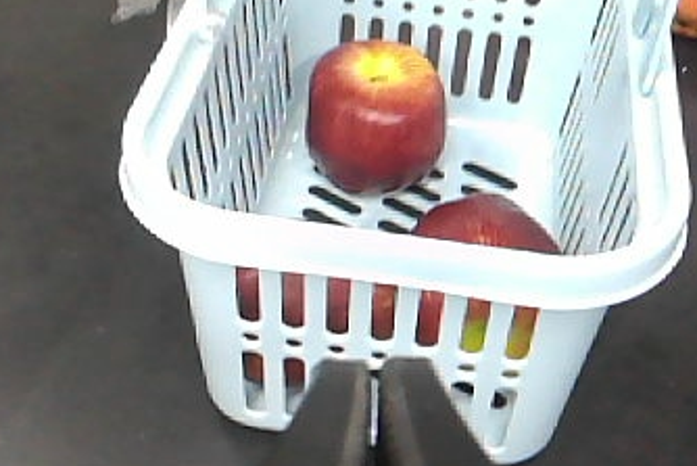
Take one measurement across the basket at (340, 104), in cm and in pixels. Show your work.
True size ≈ 19.5 cm
Endpoints: (142, 82), (685, 143)
Size in the image = sqrt((685 - 142)^2 + (143 - 82)^2) = 546 px
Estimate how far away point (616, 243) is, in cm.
36.7
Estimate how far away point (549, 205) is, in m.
0.533
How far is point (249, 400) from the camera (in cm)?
41.0
